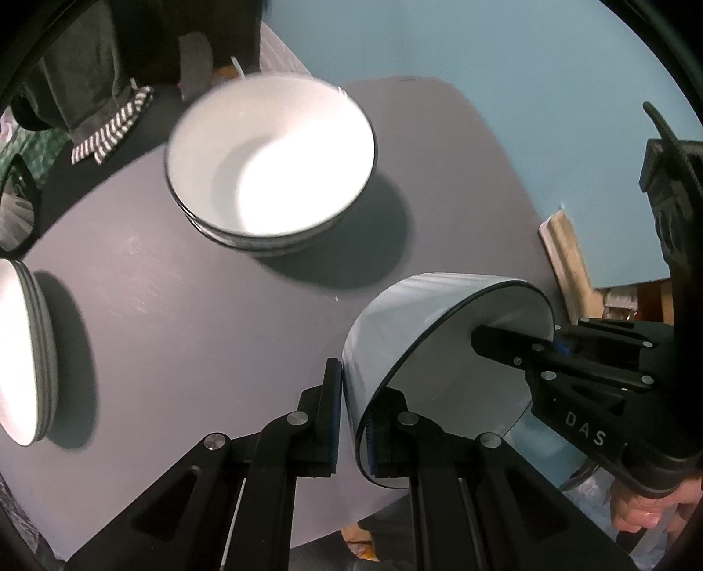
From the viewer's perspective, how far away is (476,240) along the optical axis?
9.21 inches

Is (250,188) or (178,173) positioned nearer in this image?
(178,173)

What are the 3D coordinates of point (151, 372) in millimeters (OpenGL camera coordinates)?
(-152, -58, -159)

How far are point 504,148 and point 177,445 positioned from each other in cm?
45.7

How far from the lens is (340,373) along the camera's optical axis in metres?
0.111

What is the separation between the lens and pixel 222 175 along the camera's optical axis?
6.23 inches

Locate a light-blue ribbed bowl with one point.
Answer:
[418,308]

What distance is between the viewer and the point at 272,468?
0.057 metres

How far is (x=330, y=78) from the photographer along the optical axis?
46.3 centimetres

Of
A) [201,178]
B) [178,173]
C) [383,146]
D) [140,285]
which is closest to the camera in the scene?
[178,173]

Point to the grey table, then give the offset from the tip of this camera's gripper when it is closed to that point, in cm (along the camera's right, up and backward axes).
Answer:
[176,308], offset (-12.9, 2.6, -3.9)

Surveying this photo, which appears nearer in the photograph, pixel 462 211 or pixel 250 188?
pixel 250 188

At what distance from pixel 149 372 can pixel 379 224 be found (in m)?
0.219

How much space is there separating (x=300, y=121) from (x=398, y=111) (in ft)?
0.448

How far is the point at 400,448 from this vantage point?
7.1 centimetres

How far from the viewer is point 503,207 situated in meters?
0.249

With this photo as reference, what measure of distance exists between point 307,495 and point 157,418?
0.448 feet

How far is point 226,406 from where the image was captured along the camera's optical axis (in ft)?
0.562

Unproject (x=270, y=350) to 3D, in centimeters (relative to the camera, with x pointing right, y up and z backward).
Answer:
(-5.7, -3.8, -18.3)
